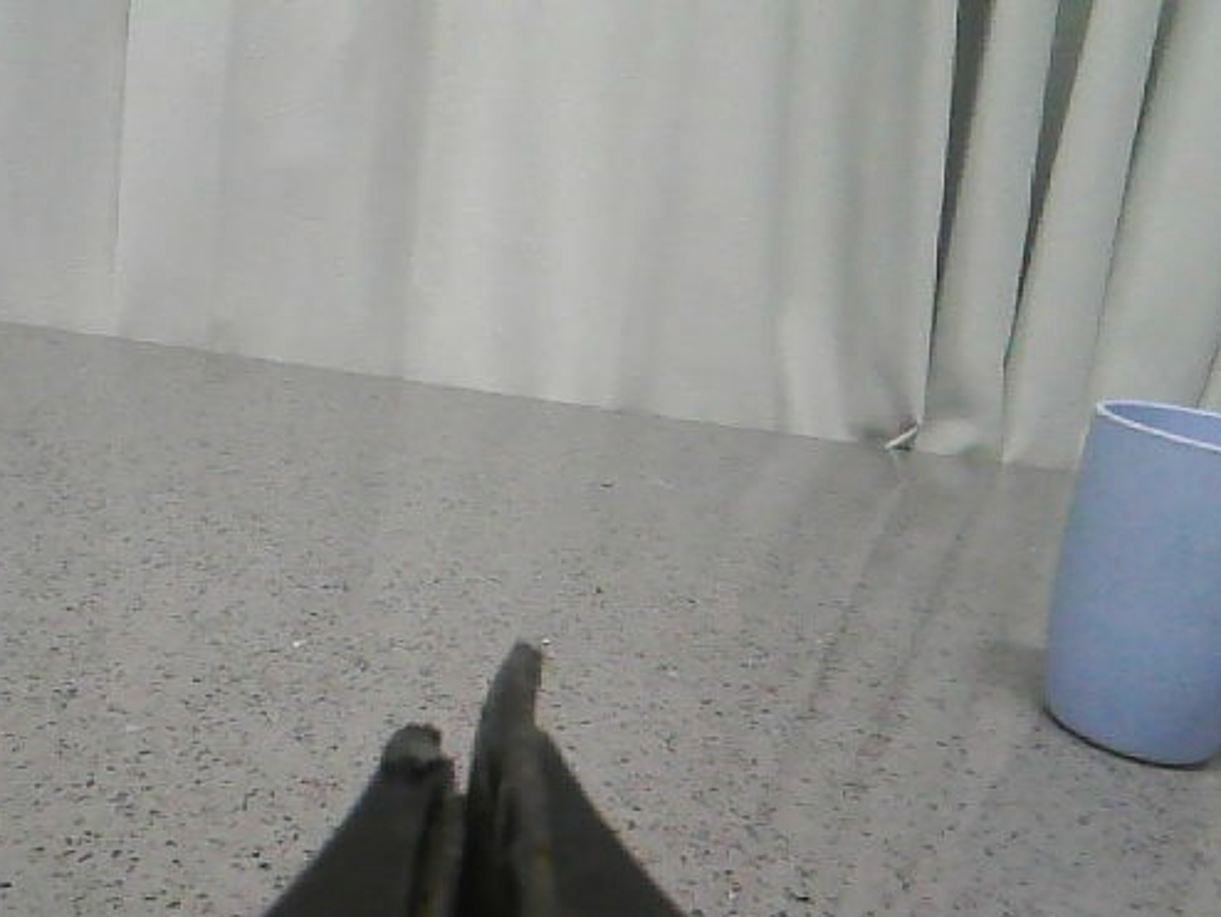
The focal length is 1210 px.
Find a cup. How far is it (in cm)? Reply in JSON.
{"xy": [1172, 587], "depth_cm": 36.9}
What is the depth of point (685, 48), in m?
0.713
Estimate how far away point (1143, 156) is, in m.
0.755
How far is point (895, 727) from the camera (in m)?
0.393
